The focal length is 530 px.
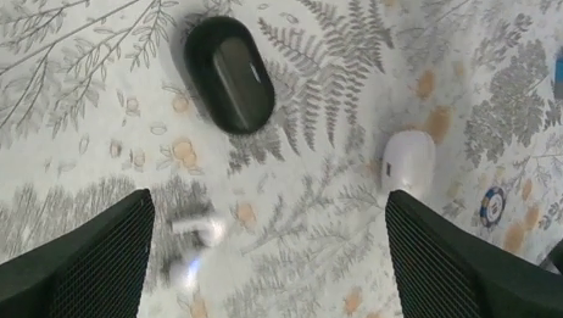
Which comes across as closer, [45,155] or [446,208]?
[45,155]

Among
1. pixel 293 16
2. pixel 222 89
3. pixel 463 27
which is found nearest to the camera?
pixel 222 89

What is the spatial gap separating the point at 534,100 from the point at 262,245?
34.5cm

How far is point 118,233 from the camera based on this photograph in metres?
0.116

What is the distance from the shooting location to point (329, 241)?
36.9cm

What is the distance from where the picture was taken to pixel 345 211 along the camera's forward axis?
373 millimetres

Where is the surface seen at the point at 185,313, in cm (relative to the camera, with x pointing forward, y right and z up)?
(30.4, -5.5, -8.8)

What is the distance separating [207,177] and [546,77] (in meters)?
0.398

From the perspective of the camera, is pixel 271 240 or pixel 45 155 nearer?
pixel 45 155

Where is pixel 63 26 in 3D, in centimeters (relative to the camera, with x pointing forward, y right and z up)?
(23.0, -9.7, 5.9)

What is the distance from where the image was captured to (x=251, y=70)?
10.54 inches

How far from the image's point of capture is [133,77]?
0.255m

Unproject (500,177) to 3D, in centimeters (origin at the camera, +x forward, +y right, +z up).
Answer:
(50.4, 21.0, -1.7)

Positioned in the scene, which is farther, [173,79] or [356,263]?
[356,263]

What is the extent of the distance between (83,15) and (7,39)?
0.034 meters

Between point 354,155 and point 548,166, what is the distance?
0.314 metres

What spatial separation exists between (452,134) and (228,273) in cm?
23.2

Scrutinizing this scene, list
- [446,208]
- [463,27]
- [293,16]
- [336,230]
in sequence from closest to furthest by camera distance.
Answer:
[293,16] → [336,230] → [463,27] → [446,208]

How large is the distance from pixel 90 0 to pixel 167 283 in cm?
15.3

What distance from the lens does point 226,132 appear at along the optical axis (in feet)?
0.928

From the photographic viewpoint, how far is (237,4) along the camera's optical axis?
0.928 ft

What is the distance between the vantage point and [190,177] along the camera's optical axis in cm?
28.7

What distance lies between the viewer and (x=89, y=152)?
24.9 centimetres
